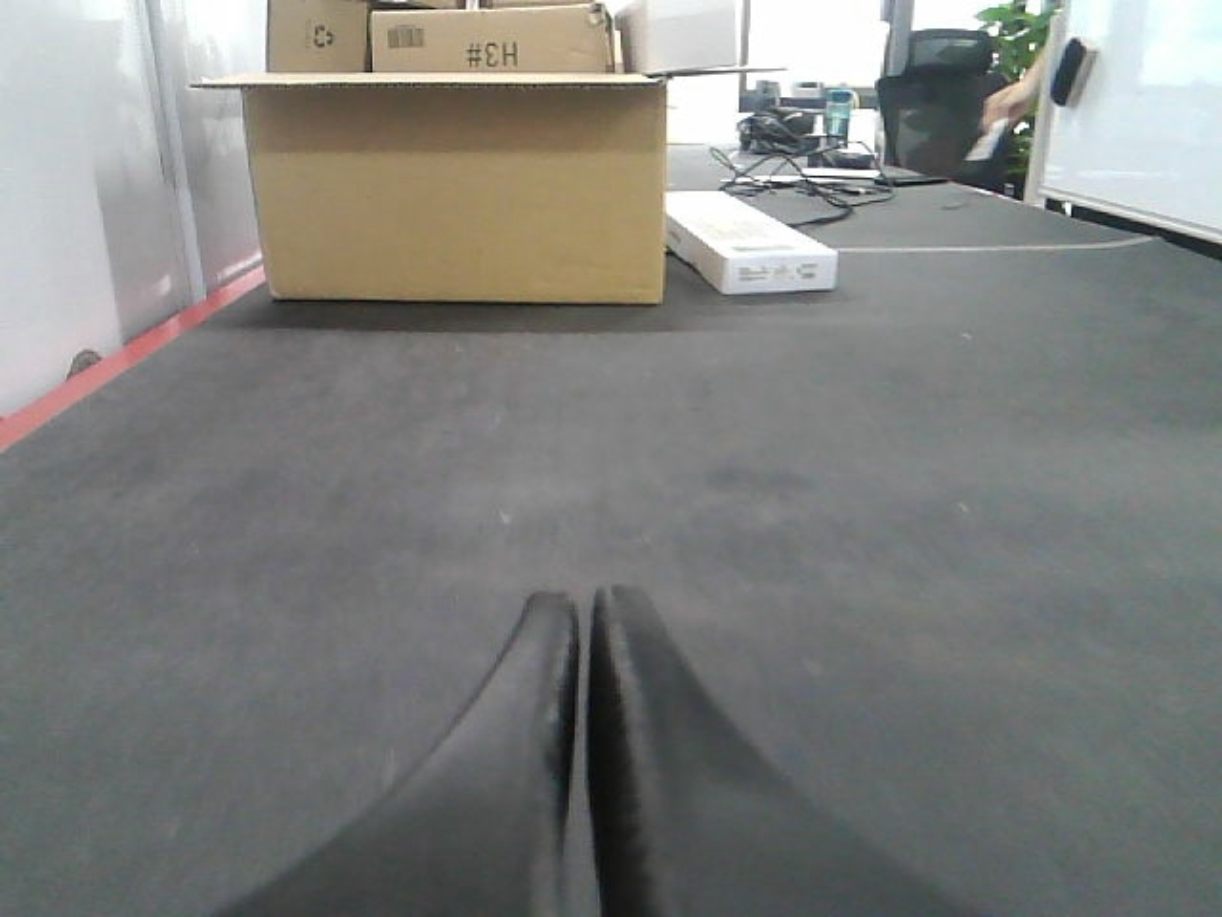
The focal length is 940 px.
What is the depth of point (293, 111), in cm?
97.9
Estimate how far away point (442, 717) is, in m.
0.387
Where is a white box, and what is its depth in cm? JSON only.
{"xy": [739, 249], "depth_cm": 112.1}
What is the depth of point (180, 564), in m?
0.508
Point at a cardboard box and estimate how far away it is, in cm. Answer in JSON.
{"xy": [409, 186], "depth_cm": 100.6}
